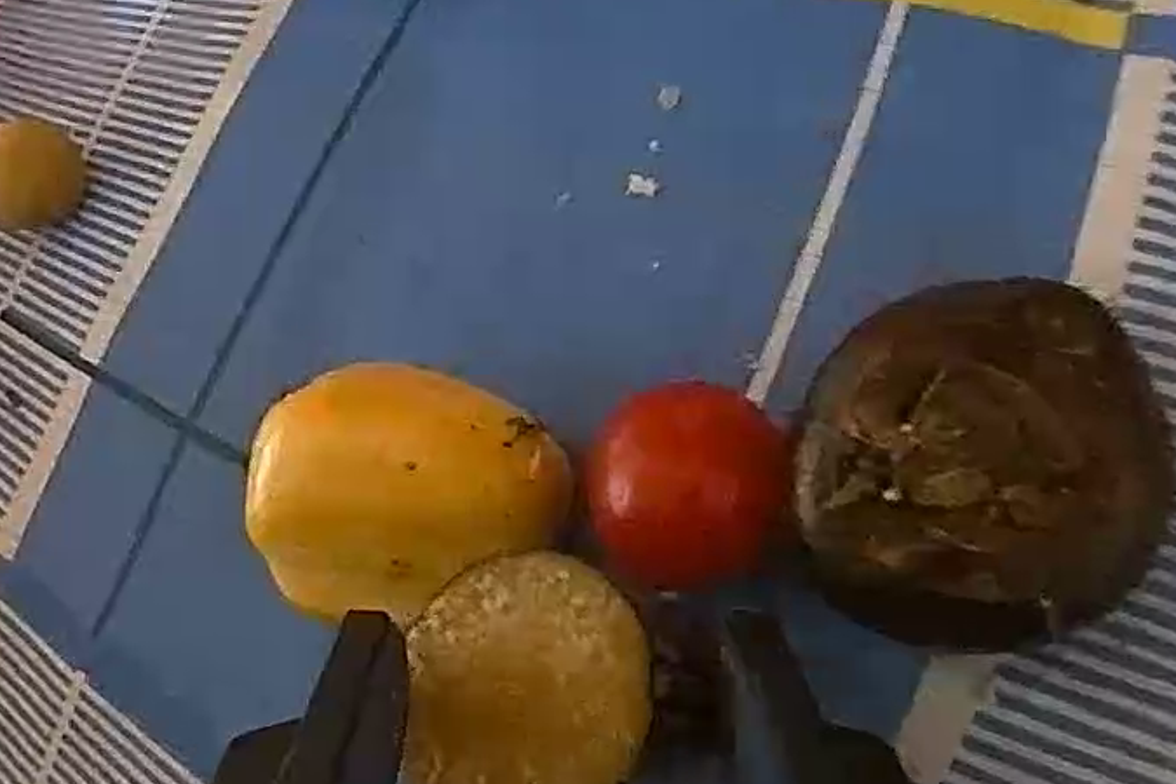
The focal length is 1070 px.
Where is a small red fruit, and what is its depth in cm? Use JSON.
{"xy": [685, 485], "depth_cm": 12.3}
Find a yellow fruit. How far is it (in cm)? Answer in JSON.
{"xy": [401, 485], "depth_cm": 13.5}
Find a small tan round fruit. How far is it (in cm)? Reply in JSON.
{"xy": [28, 173], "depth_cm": 21.5}
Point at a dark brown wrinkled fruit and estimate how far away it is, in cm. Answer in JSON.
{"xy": [981, 485], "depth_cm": 10.4}
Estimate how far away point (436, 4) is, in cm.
19.8
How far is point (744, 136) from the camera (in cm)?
15.9
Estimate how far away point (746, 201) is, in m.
0.15
